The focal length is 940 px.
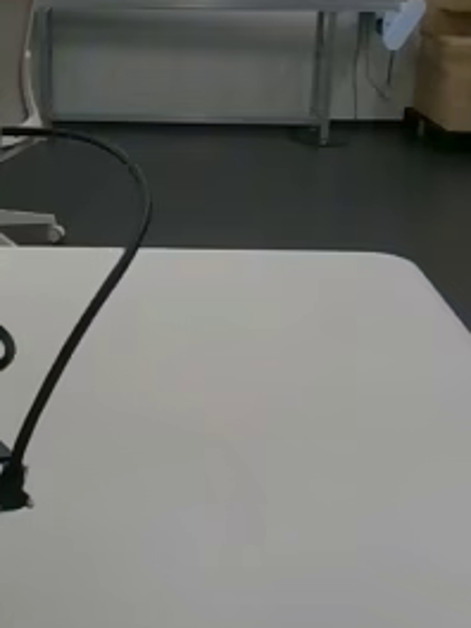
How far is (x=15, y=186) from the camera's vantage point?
4.134 metres

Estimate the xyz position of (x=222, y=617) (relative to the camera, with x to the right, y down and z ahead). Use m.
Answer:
(-0.009, 0.177, 0.563)

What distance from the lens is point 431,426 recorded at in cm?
79.8

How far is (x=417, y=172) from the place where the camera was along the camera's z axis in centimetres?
467.1

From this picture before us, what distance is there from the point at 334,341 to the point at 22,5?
245.7 centimetres

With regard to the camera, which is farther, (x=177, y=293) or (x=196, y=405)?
(x=177, y=293)

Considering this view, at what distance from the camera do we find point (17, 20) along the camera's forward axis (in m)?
3.006

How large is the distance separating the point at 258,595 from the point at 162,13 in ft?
15.824

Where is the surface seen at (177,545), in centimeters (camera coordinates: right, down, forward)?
(-3.9, 15.1, 62.6)

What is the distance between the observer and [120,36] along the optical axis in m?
5.067

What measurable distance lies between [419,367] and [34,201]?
324.7cm

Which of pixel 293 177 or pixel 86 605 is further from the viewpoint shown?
pixel 293 177

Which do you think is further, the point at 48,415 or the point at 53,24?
the point at 53,24

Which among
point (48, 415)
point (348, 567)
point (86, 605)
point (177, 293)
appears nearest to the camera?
point (86, 605)

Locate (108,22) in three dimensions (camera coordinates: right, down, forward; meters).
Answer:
(-0.702, -1.613, 5.035)

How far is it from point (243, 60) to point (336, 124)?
2.244ft

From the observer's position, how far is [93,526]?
2.096ft

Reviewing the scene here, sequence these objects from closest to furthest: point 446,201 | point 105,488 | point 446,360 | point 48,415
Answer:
point 105,488, point 48,415, point 446,360, point 446,201

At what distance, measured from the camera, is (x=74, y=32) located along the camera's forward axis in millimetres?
5029

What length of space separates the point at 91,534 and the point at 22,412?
0.177m

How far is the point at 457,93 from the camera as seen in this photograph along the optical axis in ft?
15.997

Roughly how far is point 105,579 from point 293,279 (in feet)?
1.919

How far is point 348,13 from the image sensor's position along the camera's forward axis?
5163 mm
